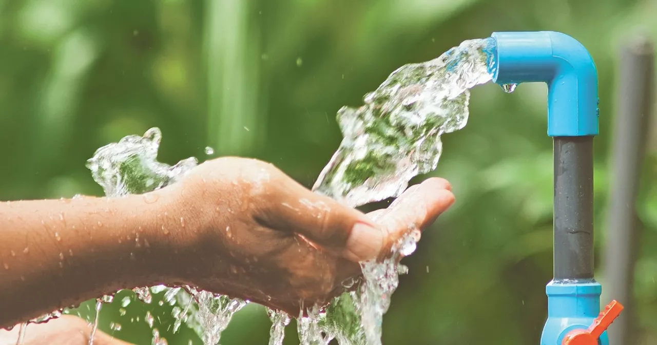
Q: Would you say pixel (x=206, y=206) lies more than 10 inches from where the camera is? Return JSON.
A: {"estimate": true}
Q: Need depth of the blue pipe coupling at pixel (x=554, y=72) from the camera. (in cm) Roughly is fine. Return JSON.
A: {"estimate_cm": 68}
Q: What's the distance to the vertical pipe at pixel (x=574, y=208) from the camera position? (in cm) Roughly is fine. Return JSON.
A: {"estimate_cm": 68}
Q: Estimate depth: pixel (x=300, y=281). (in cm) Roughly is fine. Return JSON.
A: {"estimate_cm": 66}
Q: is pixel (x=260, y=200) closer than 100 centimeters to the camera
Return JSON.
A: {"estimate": true}
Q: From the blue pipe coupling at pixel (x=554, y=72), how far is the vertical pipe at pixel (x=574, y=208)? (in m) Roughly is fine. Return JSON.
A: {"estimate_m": 0.08}
